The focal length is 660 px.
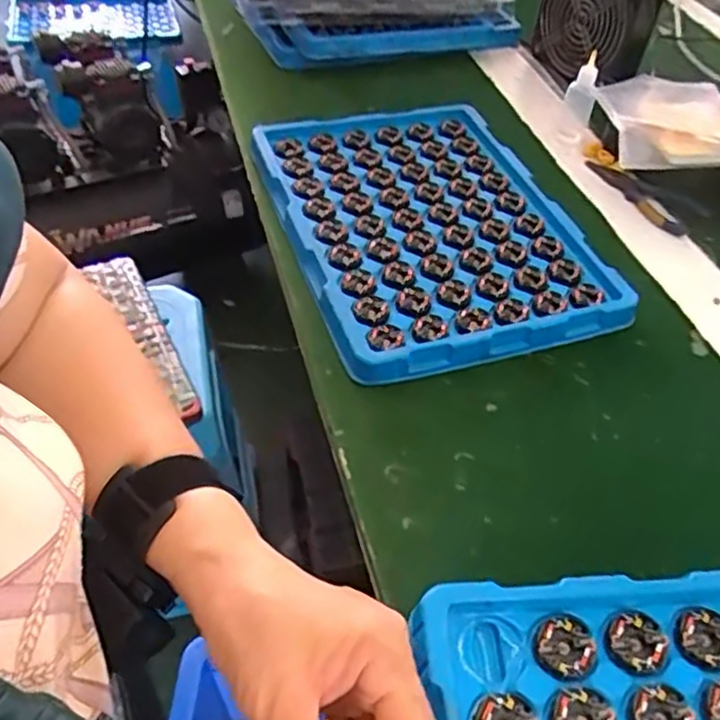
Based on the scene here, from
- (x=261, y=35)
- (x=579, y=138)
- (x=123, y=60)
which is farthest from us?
(x=123, y=60)

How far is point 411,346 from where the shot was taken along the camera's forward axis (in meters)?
0.545

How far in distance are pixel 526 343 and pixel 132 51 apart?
115.5 cm

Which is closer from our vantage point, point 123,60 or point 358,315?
point 358,315

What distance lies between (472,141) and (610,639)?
59.0 cm

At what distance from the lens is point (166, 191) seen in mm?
1385

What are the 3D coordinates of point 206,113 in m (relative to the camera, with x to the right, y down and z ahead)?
(-0.314, -0.505, 1.406)

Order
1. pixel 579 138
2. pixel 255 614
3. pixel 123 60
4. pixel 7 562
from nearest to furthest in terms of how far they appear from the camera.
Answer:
pixel 7 562 < pixel 255 614 < pixel 579 138 < pixel 123 60

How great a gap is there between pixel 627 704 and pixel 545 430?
22.9cm

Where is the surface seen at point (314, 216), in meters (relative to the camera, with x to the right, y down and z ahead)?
(-0.045, -0.140, 0.663)

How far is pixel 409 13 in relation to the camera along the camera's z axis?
88.2 cm

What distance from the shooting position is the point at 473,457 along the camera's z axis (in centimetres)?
49.3

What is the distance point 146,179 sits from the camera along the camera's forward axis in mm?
1376

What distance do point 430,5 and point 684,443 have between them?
25.79 inches

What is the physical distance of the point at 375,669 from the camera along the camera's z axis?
244mm

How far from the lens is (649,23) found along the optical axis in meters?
0.855

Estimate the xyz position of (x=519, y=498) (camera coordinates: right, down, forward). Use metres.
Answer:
(0.116, 0.101, 0.474)

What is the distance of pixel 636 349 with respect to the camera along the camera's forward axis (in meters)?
0.586

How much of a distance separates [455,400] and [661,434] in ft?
0.547

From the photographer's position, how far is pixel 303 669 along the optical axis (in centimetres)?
24.6

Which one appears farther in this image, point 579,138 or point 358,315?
point 579,138

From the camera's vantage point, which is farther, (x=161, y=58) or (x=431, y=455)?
(x=161, y=58)

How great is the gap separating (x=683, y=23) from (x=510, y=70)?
43.6cm
